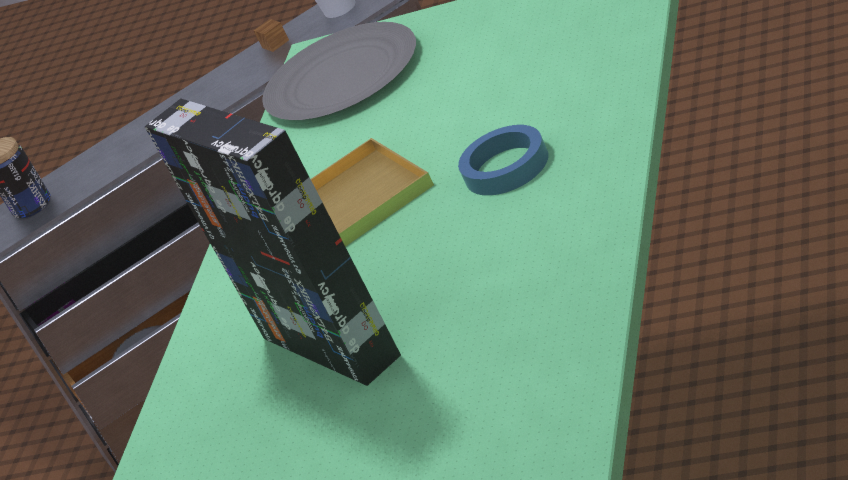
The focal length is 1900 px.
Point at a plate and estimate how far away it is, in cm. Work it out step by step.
Pixel: (339, 70)
Edges: (265, 107), (413, 33)
Span in the image = sqrt((413 - 265)^2 + (107 - 33)^2) = 165 px
Real span: about 22.2 cm
Depth = focal length * real span / span in the image = 1900 * 22.2 / 165 = 255.6 cm
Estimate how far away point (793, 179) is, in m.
3.480
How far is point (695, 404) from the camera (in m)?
3.094
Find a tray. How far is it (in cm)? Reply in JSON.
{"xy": [368, 188], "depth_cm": 230.5}
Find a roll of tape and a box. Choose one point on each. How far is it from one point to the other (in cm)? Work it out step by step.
Roll of tape: pixel (509, 173), depth: about 217.1 cm
Box: pixel (274, 237), depth: about 190.9 cm
Offset in the image plane: about 25.8 cm
Depth offset = 217.1 - 190.9 = 26.2 cm
Distance = sqrt(offset in the image plane^2 + depth offset^2) = sqrt(25.8^2 + 26.2^2) = 36.8 cm
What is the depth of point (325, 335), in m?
1.983
